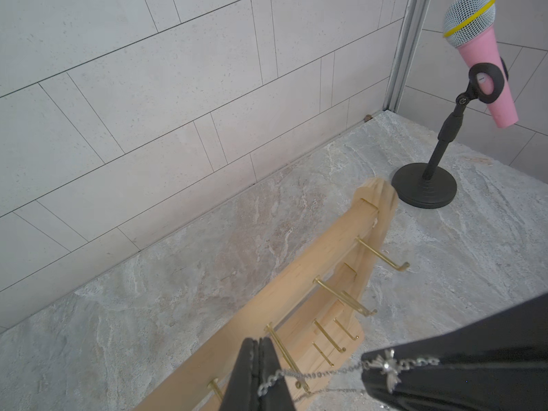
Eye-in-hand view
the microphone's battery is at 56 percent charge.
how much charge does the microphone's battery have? the microphone's battery is at 56 percent.
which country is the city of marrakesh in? marrakesh is in morocco.
If you stretched a string from the spot at column 295, row 273 straight to the spot at column 386, row 366, how long would it be? 6.1 centimeters
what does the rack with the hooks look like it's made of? light wood with brass-colored metal hooks
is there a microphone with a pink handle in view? yes, a pink-handled microphone is at the top right.
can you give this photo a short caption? a robot gripper holds a chain near a hooked rack, with a microphone on a stand behind it.
